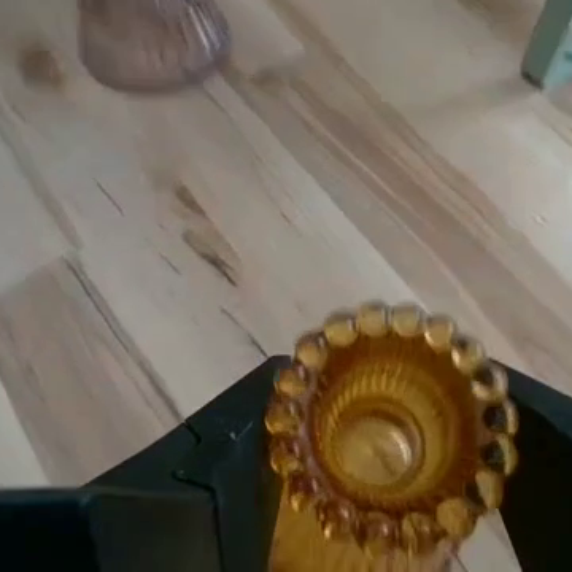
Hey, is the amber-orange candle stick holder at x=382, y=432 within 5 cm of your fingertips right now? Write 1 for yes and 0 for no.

1

